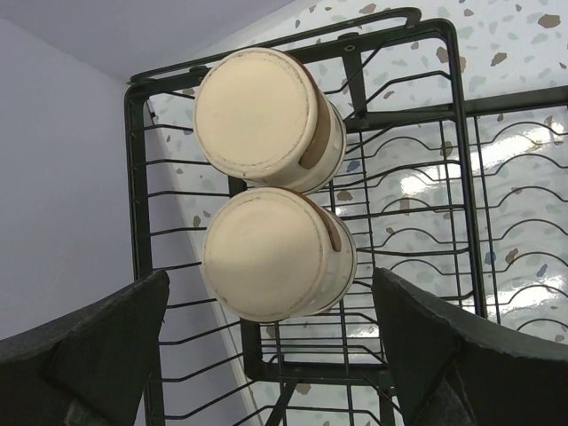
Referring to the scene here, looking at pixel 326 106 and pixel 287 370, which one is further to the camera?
pixel 287 370

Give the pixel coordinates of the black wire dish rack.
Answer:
(417, 222)

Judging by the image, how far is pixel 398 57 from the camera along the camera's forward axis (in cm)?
42.0

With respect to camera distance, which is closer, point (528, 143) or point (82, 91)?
point (528, 143)

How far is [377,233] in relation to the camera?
41.1cm

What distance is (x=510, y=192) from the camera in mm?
374

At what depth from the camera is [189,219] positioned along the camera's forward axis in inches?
19.32

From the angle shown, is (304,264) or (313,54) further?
(313,54)

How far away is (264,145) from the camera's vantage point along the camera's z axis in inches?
6.53

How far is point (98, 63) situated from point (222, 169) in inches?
16.34

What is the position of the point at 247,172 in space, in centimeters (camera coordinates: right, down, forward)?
(-2.1, -2.1, 16.9)

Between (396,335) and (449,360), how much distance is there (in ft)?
0.122

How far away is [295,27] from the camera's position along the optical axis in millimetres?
453

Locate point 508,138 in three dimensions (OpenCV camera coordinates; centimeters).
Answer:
(24.2, -8.5, 38.0)

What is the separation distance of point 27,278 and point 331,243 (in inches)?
10.62

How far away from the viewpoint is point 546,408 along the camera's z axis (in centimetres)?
5.5

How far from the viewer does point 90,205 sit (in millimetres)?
380

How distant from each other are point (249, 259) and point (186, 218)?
0.352m
